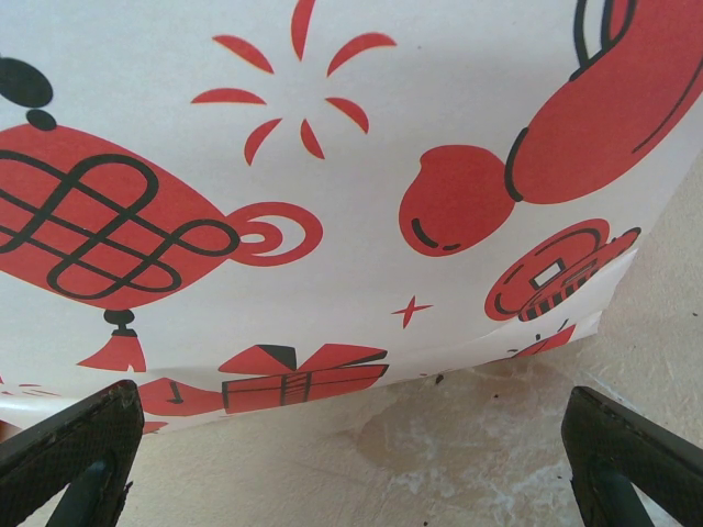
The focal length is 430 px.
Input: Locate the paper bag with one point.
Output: x=330, y=220
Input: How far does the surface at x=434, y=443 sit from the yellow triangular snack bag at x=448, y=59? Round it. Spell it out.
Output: not in the image
